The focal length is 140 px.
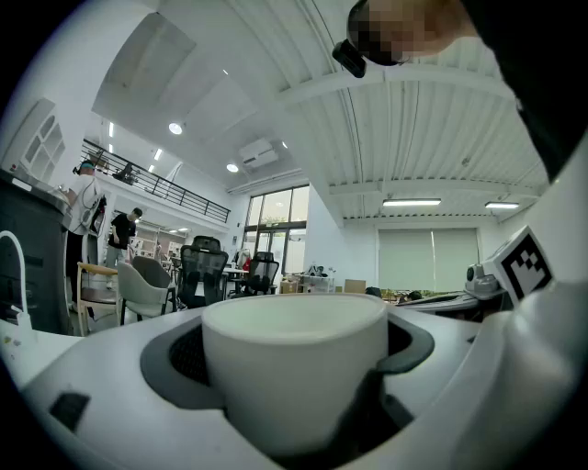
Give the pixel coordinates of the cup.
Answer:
(294, 363)

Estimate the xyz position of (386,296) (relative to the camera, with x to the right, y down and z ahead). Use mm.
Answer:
(2334, 1579, 3035)

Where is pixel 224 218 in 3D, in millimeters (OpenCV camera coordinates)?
(-3713, -935, 6788)

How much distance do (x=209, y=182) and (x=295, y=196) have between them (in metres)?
4.444

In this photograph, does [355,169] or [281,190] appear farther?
[281,190]

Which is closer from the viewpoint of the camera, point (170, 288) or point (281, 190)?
point (170, 288)

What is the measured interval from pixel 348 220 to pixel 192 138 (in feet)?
23.182

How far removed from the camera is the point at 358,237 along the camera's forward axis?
3994 millimetres

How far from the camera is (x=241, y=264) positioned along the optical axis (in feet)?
17.386

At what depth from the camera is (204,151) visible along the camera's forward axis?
518.4 centimetres

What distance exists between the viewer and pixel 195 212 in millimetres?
5391

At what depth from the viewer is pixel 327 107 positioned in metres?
1.187

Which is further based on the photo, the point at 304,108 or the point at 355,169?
the point at 355,169

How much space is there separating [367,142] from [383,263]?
3290mm

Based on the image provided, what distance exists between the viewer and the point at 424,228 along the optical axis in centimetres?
316.4

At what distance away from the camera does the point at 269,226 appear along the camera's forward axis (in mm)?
5924

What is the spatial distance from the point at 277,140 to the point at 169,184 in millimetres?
4943

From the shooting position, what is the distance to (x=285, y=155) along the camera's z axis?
207.63 inches
